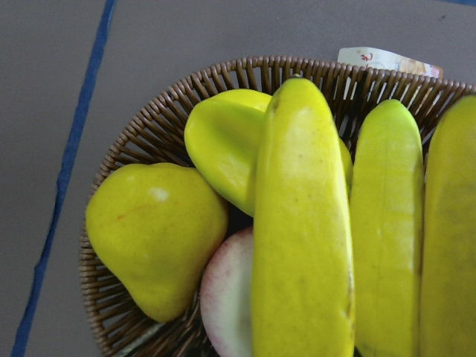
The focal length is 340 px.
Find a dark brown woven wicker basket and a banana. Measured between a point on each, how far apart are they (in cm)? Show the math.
Dark brown woven wicker basket: at (151, 139), depth ~ 21.9 cm
Banana: at (301, 275), depth ~ 11.2 cm
Difference across the image ~ 9.5 cm
Depth difference = 21.9 - 11.2 = 10.7 cm
Straight-line distance = sqrt(difference across the image**2 + depth difference**2) = sqrt(9.5**2 + 10.7**2) = 14.3 cm
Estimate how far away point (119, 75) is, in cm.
26.2
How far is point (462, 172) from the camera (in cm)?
12.1
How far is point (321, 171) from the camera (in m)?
0.12
